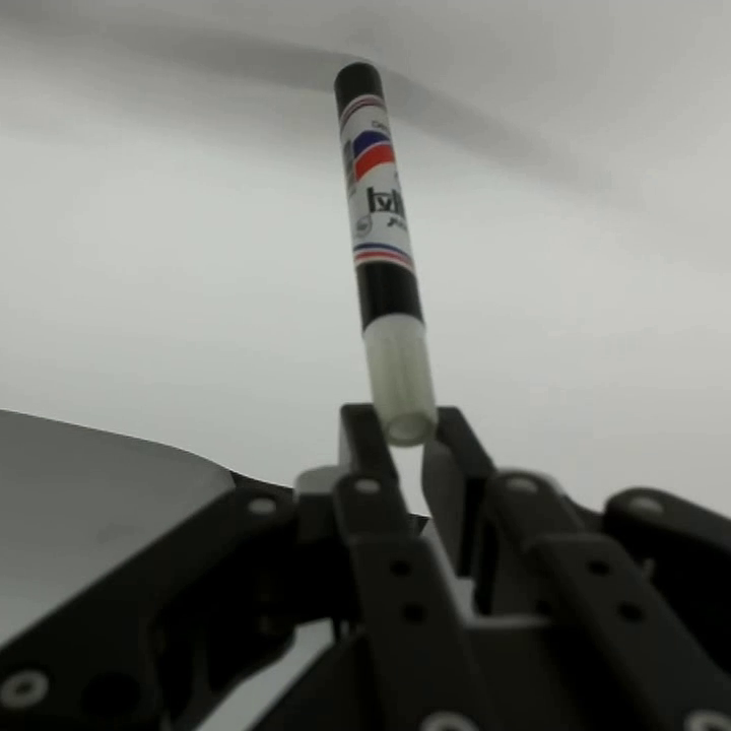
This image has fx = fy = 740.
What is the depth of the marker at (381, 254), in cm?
17.6
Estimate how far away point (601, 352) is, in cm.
37.4
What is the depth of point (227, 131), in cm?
27.8
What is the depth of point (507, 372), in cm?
39.9
